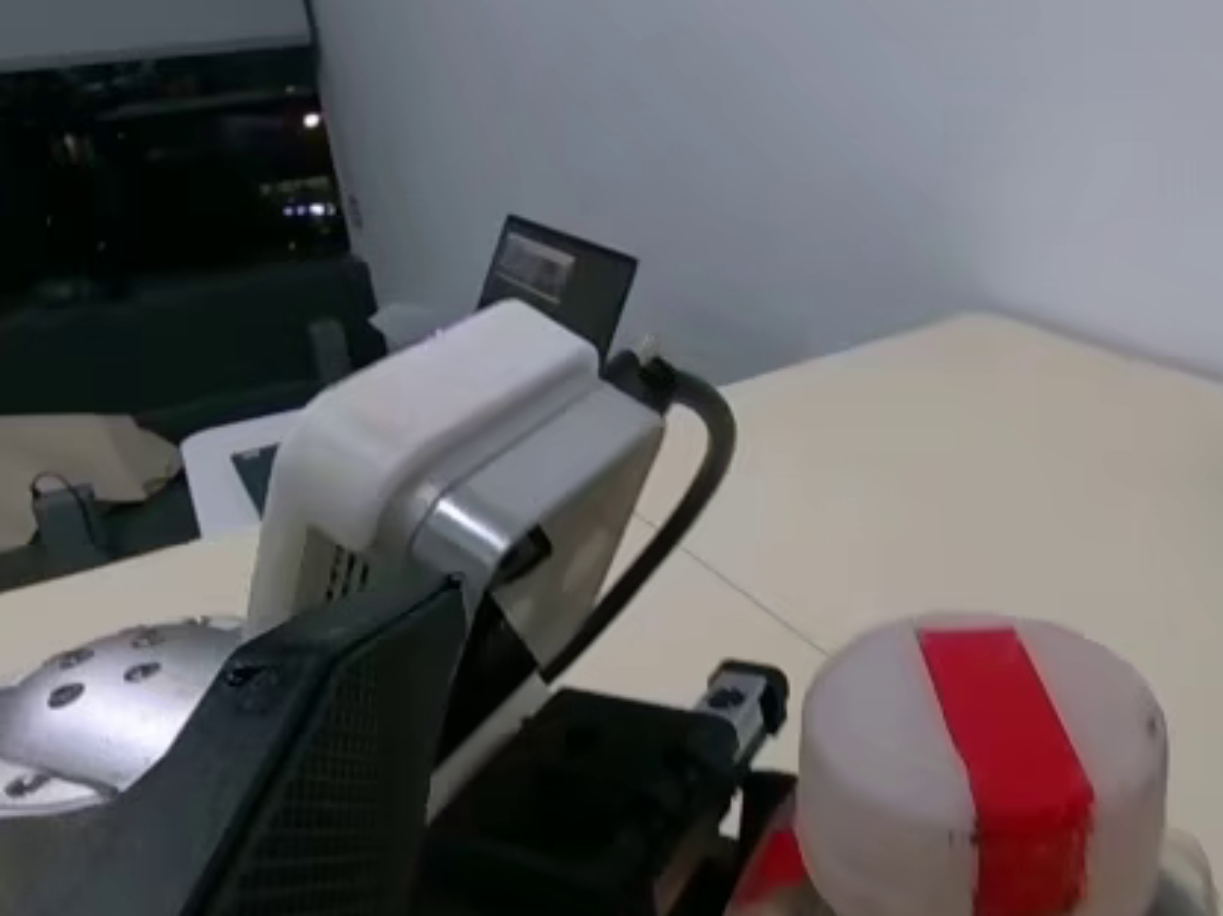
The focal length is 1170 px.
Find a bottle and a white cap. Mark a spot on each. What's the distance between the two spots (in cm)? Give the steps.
Bottle: pixel (973, 911), depth ≈ 9.9 cm
White cap: pixel (979, 820), depth ≈ 9.5 cm
Gap in the image plane ≈ 0.9 cm
Depth gap = 9.9 - 9.5 = 0.4 cm
Distance = √(gap in the image plane² + depth gap²) = √(0.9² + 0.4²) = 1.0 cm
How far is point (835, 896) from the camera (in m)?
0.11
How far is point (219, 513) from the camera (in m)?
0.85
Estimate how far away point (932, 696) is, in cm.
10.9
